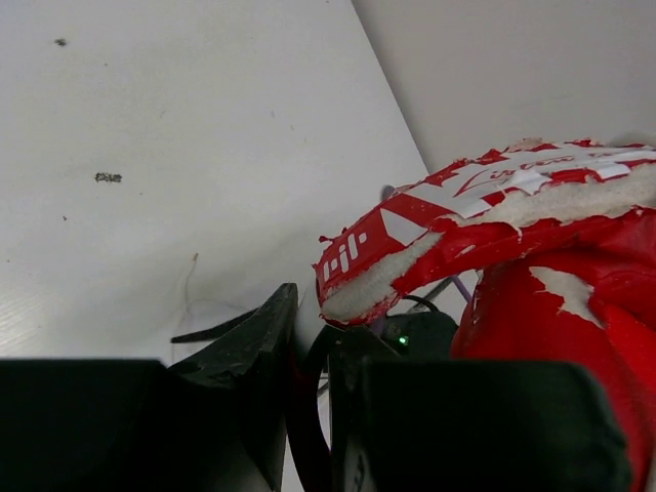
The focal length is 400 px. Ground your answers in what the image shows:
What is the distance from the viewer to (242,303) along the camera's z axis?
550 mm

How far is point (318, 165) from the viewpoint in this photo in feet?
2.173

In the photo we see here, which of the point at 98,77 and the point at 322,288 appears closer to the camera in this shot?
the point at 322,288

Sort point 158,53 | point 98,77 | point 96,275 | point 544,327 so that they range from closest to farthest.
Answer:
point 544,327 → point 96,275 → point 98,77 → point 158,53

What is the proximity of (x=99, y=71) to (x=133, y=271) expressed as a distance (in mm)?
251

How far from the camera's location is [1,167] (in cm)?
42.0

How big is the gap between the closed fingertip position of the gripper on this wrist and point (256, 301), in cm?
42.7

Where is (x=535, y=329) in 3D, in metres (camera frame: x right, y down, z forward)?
(0.046, 0.018, 0.088)

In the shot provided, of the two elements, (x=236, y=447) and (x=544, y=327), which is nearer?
(x=236, y=447)

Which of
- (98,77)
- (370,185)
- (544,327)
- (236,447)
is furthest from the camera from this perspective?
(370,185)

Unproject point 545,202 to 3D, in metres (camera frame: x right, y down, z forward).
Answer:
(0.043, -0.009, 0.079)

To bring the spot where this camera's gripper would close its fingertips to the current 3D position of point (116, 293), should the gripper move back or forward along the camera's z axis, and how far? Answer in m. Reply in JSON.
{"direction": "forward", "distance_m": 0.314}

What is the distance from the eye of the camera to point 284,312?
116mm

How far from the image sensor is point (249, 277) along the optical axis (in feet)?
1.844

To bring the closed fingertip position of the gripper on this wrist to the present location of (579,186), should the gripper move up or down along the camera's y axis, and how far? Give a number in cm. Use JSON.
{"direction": "up", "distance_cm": 2.9}

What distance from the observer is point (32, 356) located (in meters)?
0.410

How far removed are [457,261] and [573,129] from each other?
2.179ft

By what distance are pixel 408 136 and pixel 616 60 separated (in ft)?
1.158

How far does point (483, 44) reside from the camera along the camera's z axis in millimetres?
652

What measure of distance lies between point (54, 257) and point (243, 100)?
1.091 ft

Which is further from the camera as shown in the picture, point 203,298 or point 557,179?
point 203,298

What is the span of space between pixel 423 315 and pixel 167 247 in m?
0.338

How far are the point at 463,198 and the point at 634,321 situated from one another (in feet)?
0.155

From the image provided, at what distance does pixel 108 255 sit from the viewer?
46.5 cm

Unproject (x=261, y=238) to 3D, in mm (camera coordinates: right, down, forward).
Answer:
(-96, -16, 583)

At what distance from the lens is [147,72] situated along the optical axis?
524 mm

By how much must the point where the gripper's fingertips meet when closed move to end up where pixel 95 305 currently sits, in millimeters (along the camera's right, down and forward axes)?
(-256, 47, 301)
